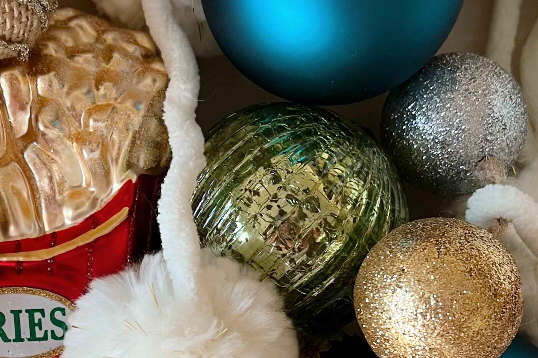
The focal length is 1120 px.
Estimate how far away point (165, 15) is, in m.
0.30
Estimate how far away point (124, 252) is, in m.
0.31
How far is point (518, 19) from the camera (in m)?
0.34
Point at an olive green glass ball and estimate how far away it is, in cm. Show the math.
Position in the image: (298, 203)
Edge pixels: (244, 108), (352, 310)
Span in pixels = sqrt((352 - 244)^2 + (310 - 108)^2) = 229 px
Actual span: about 5.8 cm
Distance from the camera = focal length * actual span / span in pixels = 1120 * 5.8 / 229 = 28.4 cm
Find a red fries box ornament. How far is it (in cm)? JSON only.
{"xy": [36, 193], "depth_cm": 29.3}
